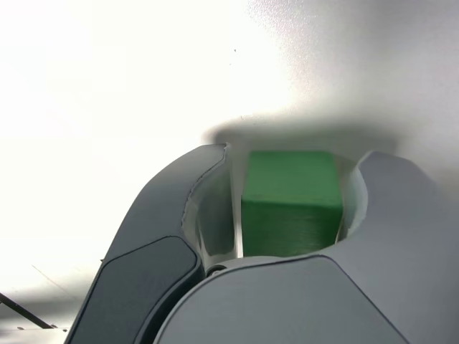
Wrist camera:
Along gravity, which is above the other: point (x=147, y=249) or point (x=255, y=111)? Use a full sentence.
The one that's higher is point (x=147, y=249).

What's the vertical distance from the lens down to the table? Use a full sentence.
The lens's height over the table is 12.1 cm.

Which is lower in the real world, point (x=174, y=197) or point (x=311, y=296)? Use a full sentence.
The one that's lower is point (x=174, y=197).

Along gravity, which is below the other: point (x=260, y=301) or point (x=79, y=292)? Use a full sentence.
Of point (x=260, y=301) and point (x=79, y=292), point (x=79, y=292) is lower.

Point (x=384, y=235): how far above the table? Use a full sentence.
Measured up from the table, point (x=384, y=235) is at 7.4 cm.

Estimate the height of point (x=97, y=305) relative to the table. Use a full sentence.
Relative to the table, the height of point (x=97, y=305) is 9.5 cm.

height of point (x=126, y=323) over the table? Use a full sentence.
Relative to the table, the height of point (x=126, y=323) is 9.8 cm.

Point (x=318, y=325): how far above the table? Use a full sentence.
Relative to the table, the height of point (x=318, y=325) is 9.6 cm.

